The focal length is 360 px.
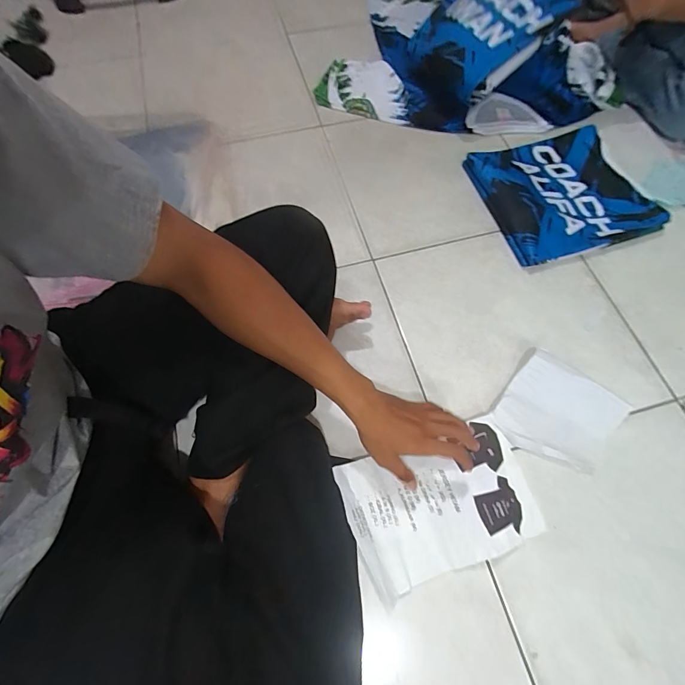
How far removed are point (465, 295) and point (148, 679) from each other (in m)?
0.649

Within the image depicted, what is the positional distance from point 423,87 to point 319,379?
2.691 ft

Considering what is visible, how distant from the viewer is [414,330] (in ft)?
2.101

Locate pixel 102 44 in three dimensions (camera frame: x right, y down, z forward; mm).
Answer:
(-703, -875, 1044)

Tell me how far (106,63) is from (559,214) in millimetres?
1297

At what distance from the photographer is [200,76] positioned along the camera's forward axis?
0.974 m

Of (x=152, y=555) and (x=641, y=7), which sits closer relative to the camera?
(x=152, y=555)

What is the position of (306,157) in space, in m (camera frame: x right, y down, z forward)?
(-0.084, -0.428, 0.822)

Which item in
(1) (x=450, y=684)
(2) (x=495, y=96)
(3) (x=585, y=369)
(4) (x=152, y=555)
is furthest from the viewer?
(2) (x=495, y=96)

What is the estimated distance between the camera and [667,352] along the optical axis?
62.4cm

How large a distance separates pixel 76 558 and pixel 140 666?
0.354ft

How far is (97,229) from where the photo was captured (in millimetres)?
252

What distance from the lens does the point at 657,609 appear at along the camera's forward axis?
1.534 feet

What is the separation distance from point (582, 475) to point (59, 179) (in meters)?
0.689

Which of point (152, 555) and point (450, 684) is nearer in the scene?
point (152, 555)

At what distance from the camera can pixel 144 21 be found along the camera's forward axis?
1035 millimetres

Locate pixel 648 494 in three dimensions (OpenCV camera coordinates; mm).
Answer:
(451, 224, 524)

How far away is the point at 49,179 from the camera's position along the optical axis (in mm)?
217

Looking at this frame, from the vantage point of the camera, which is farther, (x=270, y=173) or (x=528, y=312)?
(x=270, y=173)

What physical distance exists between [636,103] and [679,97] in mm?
118

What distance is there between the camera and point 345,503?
19.25 inches

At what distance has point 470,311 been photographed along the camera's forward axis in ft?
2.131

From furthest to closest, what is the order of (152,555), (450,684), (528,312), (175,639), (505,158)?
(505,158) > (528,312) > (450,684) > (152,555) > (175,639)
